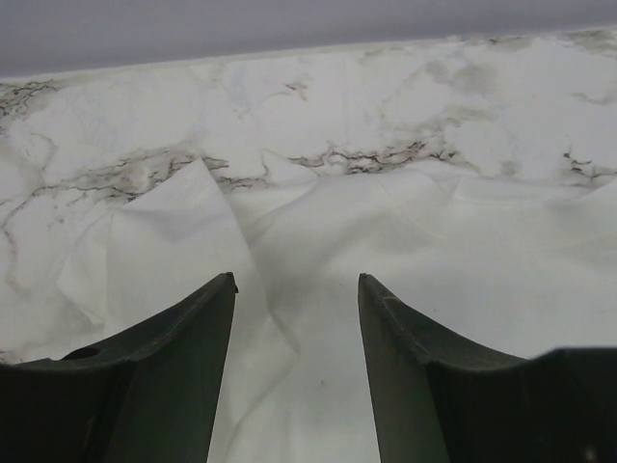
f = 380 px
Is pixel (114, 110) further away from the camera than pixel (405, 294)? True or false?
True
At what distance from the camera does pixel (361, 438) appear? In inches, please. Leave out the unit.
8.0
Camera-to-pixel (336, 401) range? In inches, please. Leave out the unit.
8.1
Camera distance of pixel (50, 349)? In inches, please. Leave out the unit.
9.3
